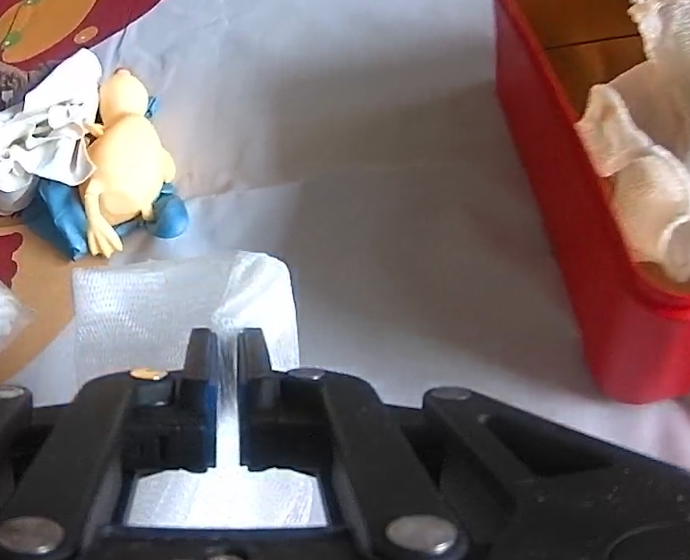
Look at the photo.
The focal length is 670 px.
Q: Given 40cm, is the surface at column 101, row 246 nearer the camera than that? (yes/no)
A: Yes
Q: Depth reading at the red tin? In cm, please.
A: 17.7cm
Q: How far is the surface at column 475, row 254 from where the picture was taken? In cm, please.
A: 26.5cm
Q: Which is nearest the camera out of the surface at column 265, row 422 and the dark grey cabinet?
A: Not visible
